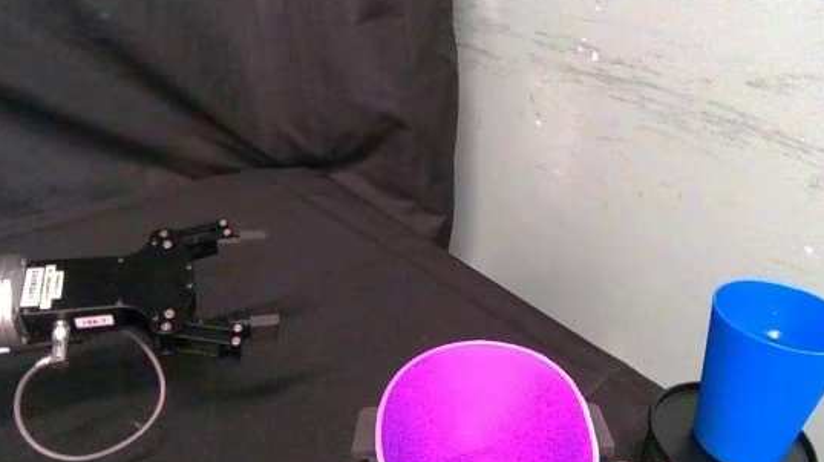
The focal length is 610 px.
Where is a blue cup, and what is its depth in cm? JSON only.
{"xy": [765, 406], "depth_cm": 27.7}
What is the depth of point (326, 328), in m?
0.55
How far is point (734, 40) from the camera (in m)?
0.64
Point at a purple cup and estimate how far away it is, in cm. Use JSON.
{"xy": [486, 439], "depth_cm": 17.3}
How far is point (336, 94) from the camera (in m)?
0.81
